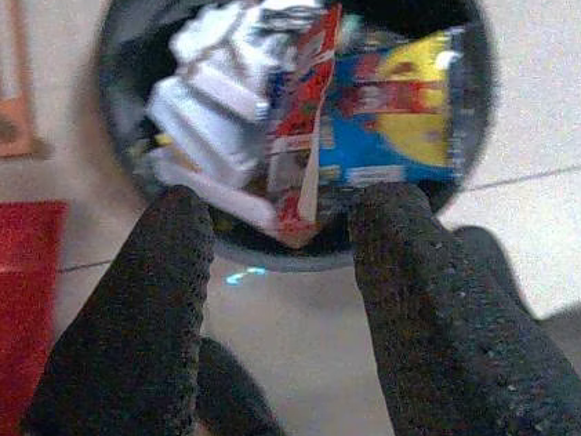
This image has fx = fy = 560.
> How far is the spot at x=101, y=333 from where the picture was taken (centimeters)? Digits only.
6.7
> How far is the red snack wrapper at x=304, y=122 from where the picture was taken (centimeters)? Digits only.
40.4
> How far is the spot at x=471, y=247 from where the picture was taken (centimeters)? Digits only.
63.5
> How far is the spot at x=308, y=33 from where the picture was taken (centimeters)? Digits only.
45.2
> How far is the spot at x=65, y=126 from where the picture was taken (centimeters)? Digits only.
57.4
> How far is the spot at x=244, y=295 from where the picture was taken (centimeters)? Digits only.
60.1
